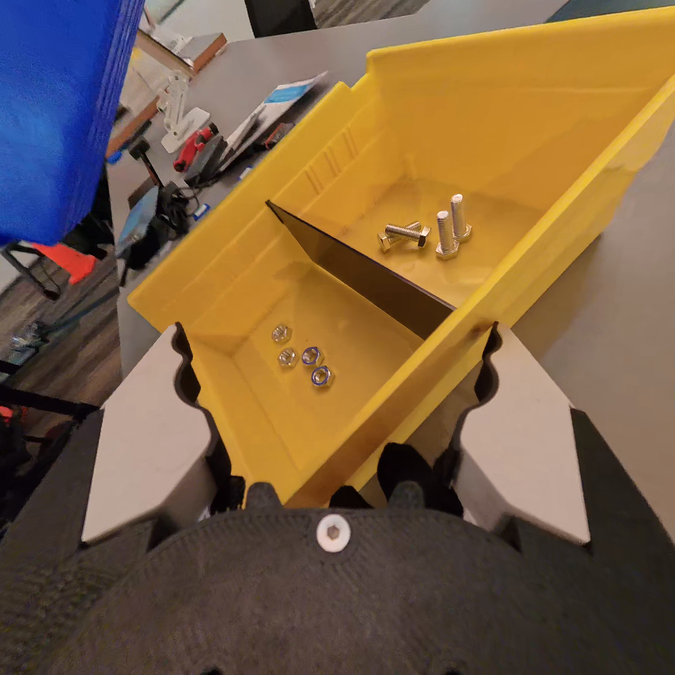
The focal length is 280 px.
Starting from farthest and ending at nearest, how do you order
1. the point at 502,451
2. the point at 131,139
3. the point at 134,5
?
the point at 131,139, the point at 134,5, the point at 502,451

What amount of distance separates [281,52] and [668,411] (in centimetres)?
111.4

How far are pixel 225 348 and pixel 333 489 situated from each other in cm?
19.3

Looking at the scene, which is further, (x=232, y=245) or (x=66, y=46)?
(x=232, y=245)

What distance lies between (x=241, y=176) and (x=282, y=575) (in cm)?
61.5

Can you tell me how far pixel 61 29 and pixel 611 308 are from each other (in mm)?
313

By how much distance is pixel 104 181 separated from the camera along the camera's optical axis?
1465 mm

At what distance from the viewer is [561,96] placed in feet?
0.527

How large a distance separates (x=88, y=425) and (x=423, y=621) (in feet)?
0.278

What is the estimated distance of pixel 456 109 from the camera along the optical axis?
0.688ft

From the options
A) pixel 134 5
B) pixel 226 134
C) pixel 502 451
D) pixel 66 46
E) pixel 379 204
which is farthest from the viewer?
pixel 226 134

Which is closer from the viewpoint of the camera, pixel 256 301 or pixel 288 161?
pixel 288 161

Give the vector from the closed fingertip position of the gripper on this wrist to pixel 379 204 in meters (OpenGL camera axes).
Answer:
(0.043, 0.123, -0.140)

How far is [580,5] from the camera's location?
11.93 inches

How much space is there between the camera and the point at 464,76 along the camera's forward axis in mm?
192

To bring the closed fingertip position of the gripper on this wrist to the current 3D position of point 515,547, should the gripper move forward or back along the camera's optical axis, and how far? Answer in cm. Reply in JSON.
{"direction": "back", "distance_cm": 9.9}

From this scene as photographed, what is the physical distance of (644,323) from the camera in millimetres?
156

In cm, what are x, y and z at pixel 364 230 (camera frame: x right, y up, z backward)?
(2.7, 10.8, -28.5)

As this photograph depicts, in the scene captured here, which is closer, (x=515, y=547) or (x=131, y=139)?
(x=515, y=547)

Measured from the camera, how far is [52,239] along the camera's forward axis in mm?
158

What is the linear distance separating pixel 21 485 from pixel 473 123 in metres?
2.298

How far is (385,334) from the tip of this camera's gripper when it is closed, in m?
0.077

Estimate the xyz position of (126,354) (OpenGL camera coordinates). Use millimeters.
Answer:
(-293, -23, -394)

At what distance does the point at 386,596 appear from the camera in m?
0.043

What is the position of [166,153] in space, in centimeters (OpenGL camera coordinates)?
(-52.6, 56.7, -87.0)

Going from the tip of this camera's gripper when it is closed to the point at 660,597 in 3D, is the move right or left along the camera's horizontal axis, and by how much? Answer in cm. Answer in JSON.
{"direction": "right", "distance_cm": 5.2}

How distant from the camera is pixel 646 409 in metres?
0.140
